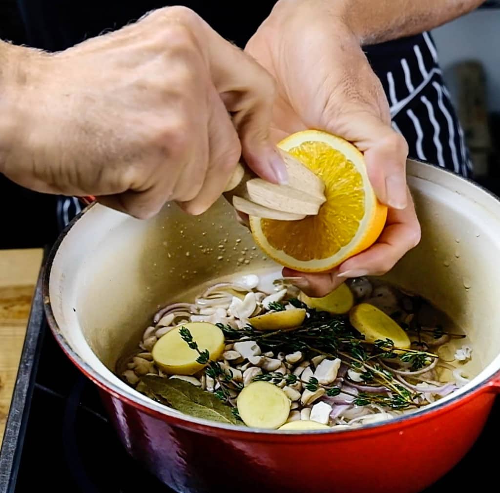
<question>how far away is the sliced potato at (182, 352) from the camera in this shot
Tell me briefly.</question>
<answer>About 66.2 cm.</answer>
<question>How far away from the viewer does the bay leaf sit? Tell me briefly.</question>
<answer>62.2 cm, roughly.</answer>
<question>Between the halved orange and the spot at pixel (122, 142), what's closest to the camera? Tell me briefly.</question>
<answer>The nearer one is the spot at pixel (122, 142).</answer>
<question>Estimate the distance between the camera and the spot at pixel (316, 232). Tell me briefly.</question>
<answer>66.1 cm, roughly.</answer>
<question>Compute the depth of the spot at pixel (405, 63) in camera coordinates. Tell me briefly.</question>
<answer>The camera is 83.0 cm from the spot at pixel (405, 63).</answer>
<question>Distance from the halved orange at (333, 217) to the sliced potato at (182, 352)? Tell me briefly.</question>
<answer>approx 12.1 cm</answer>
